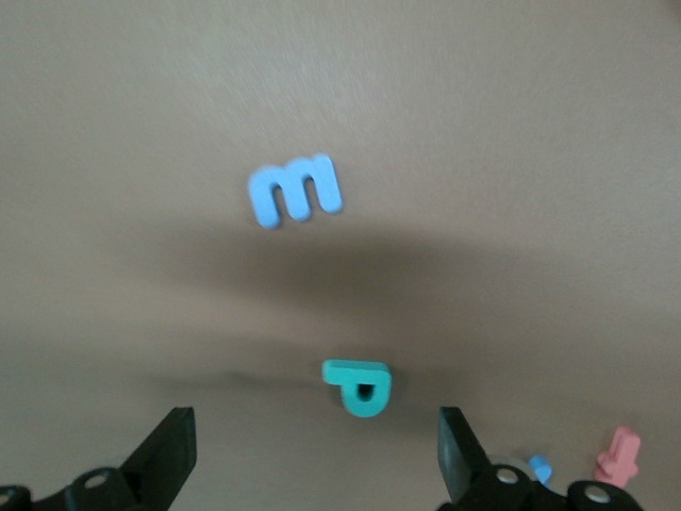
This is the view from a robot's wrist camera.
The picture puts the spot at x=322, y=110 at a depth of 0.173 metres.
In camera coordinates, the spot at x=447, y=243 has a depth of 0.188 metres.
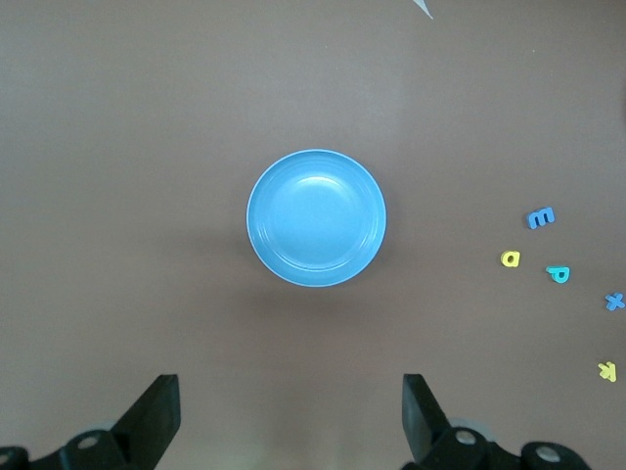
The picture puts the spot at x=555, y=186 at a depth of 0.556 metres.
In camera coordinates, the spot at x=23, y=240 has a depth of 0.563 metres.
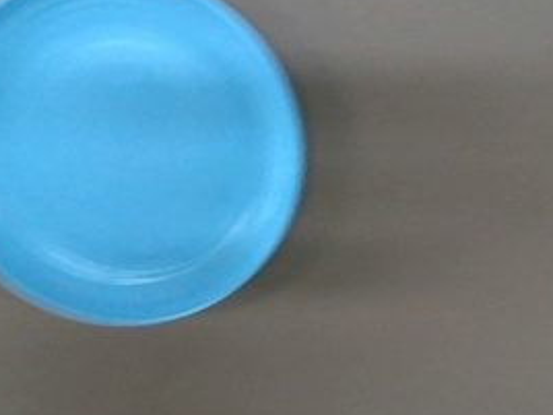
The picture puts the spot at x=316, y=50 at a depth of 0.433 metres.
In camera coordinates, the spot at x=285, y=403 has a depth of 0.501 metres.
